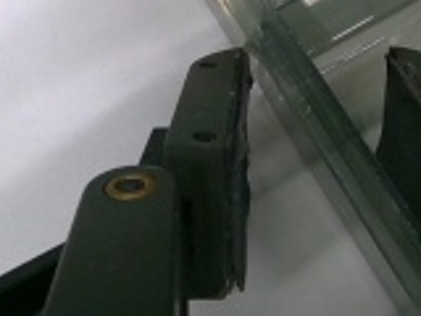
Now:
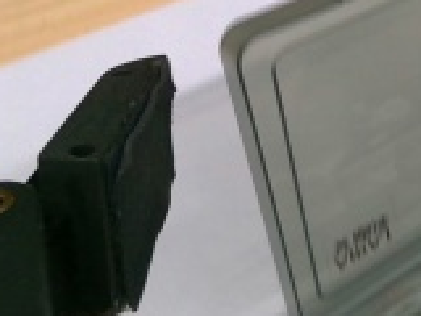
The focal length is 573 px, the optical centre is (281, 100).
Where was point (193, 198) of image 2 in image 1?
out of view
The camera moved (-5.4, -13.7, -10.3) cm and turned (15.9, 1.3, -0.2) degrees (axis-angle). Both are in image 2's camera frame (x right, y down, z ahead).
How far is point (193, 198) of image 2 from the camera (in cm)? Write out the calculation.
In image 1: out of view, so can't triangulate
Depth by eye: about 27.3 cm
